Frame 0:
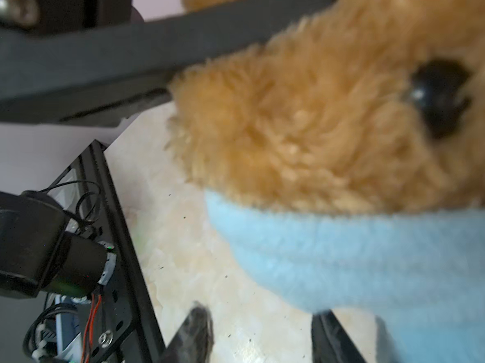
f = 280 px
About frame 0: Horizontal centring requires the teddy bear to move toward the left.
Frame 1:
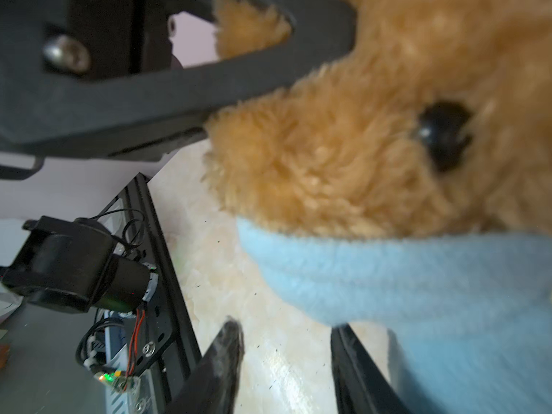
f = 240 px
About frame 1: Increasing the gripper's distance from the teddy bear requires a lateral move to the left.
